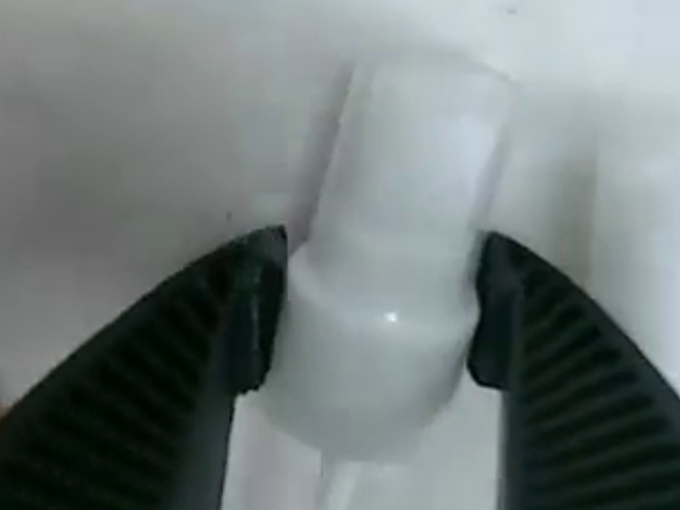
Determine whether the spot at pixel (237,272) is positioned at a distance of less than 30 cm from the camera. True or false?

true

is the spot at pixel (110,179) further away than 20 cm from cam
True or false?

false

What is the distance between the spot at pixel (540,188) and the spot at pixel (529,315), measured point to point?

~1.5 cm

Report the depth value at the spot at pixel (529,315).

~11.0 cm

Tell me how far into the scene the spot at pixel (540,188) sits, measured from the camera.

~11.4 cm

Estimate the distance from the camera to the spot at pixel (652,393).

~10.1 cm

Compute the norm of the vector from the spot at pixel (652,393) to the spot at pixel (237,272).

~4.6 cm

